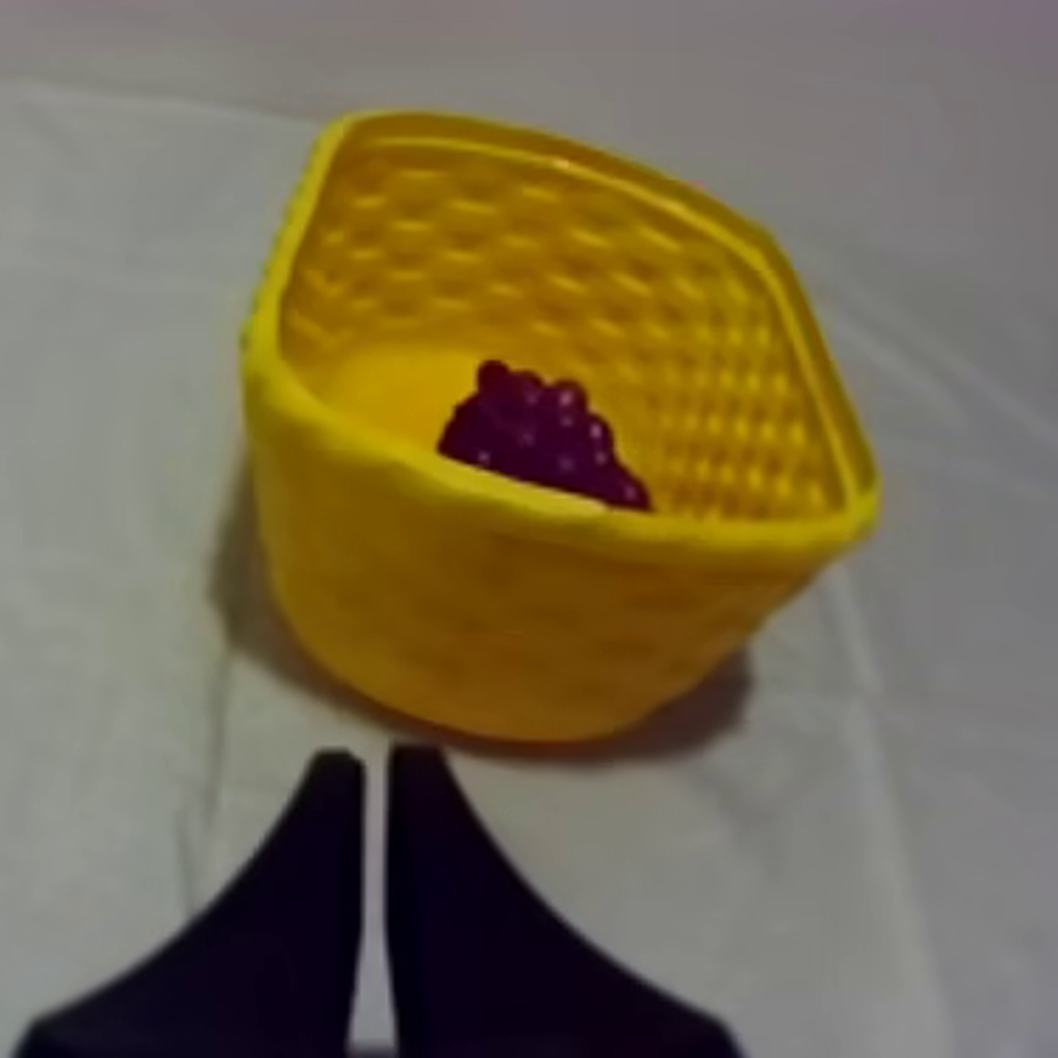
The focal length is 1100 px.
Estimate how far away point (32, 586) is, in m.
0.34
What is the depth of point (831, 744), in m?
0.36
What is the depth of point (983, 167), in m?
0.62
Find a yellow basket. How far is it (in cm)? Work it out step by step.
Location: (521, 612)
Edges: (245, 340), (836, 551)
Size in pixels = sqrt((836 - 245)^2 + (551 - 340)^2) = 628 px
True size ≈ 16.2 cm
Depth = focal length * true size / size in pixels = 1100 * 16.2 / 628 = 28.4 cm
